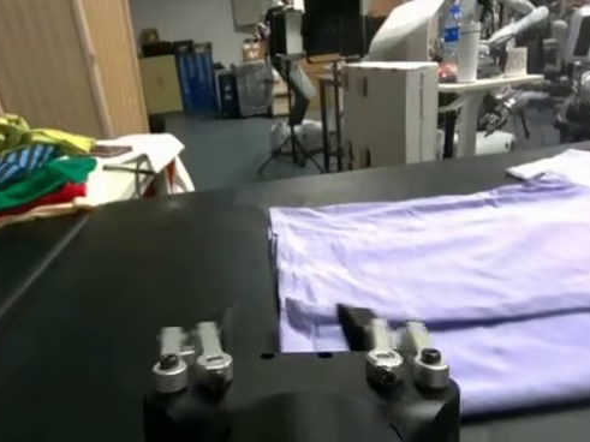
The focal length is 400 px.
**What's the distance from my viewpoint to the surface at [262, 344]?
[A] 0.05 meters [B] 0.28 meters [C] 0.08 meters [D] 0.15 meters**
B

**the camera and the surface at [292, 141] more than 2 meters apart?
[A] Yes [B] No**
A

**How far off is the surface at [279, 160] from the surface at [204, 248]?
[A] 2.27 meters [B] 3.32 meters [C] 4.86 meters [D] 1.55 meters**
B

